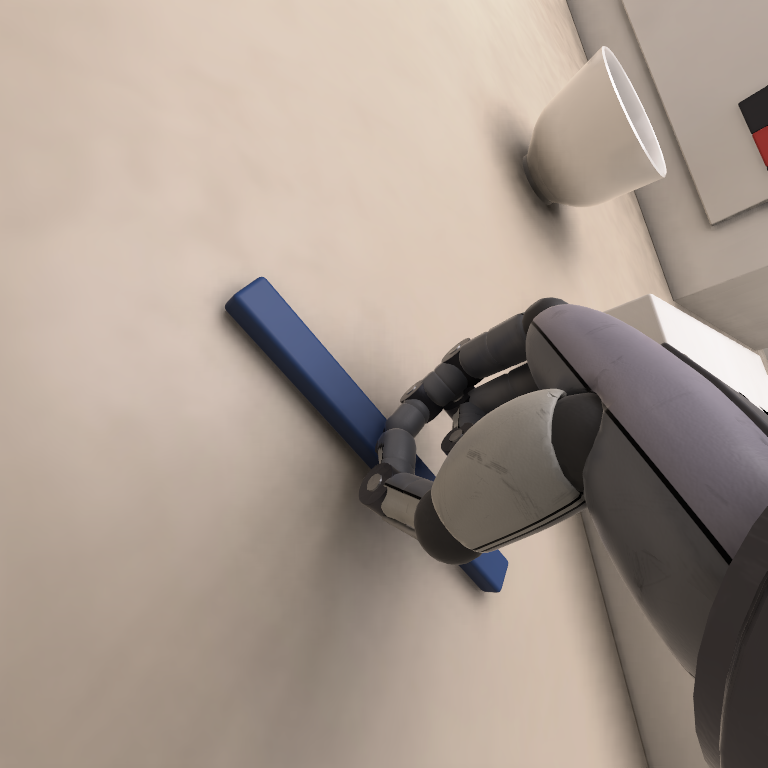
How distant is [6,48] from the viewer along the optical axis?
113 mm

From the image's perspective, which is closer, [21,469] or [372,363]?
[21,469]

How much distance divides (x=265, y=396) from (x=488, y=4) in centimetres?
50.3

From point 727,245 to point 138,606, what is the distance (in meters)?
0.736

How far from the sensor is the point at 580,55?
2.240 ft

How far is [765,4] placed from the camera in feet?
1.760

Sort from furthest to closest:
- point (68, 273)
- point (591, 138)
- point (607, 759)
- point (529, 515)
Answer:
point (591, 138)
point (607, 759)
point (68, 273)
point (529, 515)

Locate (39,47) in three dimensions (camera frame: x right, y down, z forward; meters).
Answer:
(-0.098, -0.095, 0.119)

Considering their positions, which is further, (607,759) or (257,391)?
(607,759)

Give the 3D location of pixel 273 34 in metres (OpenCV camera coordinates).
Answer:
(-0.050, -0.157, 0.188)

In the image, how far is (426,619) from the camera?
151 millimetres

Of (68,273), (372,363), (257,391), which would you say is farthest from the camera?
(372,363)

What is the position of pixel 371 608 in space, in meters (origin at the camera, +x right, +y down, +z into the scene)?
(-0.004, 0.074, 0.138)

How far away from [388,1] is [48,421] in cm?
32.4

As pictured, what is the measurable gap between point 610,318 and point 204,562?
11.7 cm

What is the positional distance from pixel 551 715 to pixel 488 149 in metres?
0.346

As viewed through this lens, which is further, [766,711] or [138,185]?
[138,185]

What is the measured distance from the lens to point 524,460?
77mm

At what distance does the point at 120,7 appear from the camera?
0.140 m

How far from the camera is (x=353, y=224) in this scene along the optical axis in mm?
187

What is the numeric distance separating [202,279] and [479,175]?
0.230 meters

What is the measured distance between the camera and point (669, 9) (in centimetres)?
61.6

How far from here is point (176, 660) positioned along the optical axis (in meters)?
0.099
